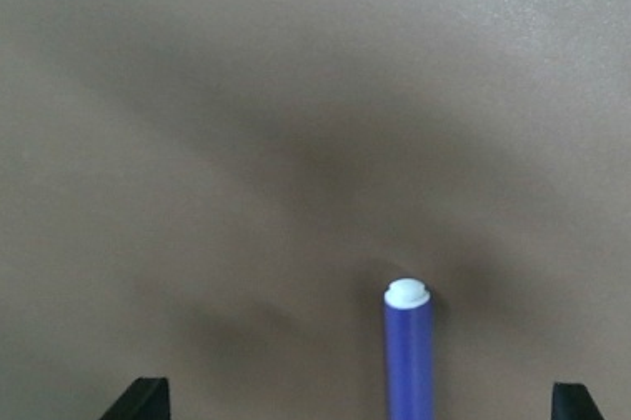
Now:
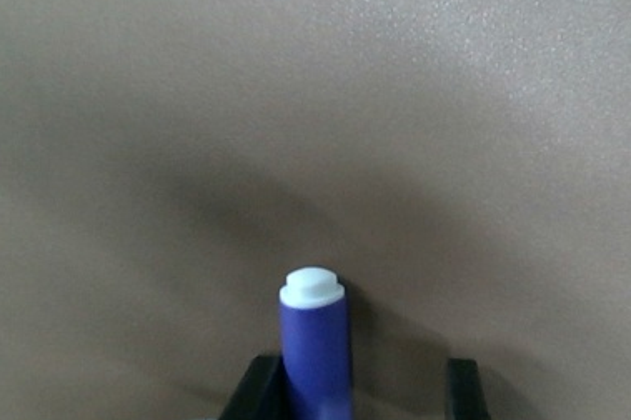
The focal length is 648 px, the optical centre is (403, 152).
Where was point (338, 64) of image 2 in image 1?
[420, 141]
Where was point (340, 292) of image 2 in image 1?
[427, 297]
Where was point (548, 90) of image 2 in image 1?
[571, 161]
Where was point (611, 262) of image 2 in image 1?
[614, 281]
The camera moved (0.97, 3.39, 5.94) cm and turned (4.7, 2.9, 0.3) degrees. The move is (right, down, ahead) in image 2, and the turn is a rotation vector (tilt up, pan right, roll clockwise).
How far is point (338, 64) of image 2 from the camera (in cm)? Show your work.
In image 1: (420, 141)
Lens distortion: small
Without the rotation = (420, 141) rotated by (-4.7, -2.9, -0.3) degrees = (387, 194)
Disparity in y = 194 - 64 = 130 px
Pixels from centre = 194 - 152 = 42 px
Depth = (focal length · move down - pixels from centre · move ahead) / disparity = (648 · 3.39 - 42 · 5.94) / 130 = (2196.72 - 249.48) / 130 = 1947.24 / 130 = 15.0 cm
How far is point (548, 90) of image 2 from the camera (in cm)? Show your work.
In image 1: (571, 161)
Lens distortion: small
Without the rotation = (571, 161) rotated by (-4.7, -2.9, -0.3) degrees = (537, 213)
Disparity in y = 213 - 90 = 123 px
Pixels from centre = 213 - 152 = 61 px
Depth = (focal length · move down - pixels from centre · move ahead) / disparity = (648 · 3.39 - 61 · 5.94) / 123 = (2196.72 - 362.34) / 123 = 1834.38 / 123 = 14.9 cm
